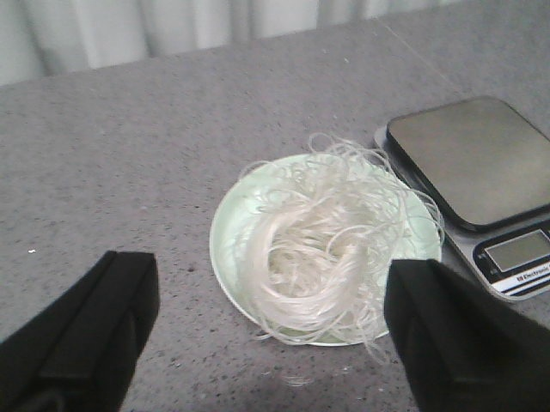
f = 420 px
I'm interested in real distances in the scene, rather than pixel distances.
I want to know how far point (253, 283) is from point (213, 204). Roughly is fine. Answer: About 0.12 m.
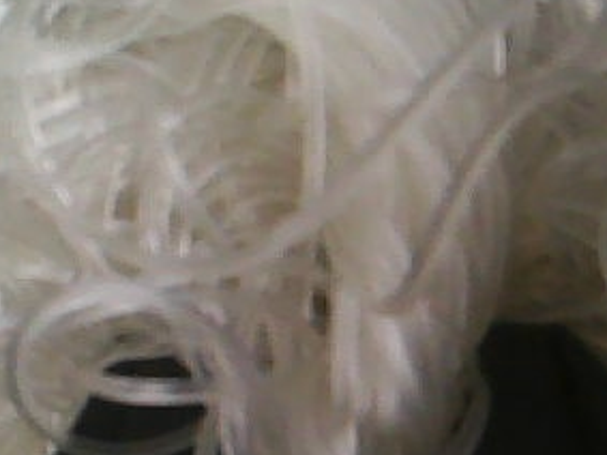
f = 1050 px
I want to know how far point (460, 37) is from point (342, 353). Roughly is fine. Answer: About 0.03 m.
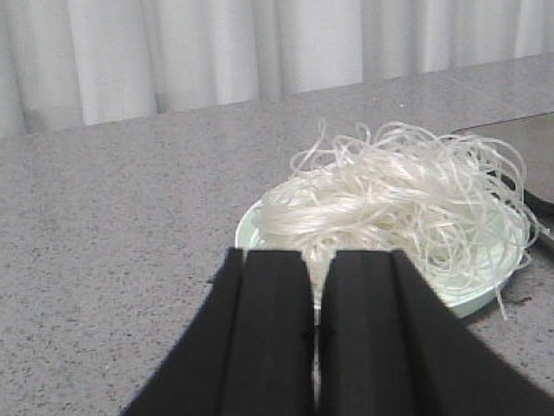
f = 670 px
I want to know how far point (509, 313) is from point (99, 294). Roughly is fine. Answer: About 0.25 m.
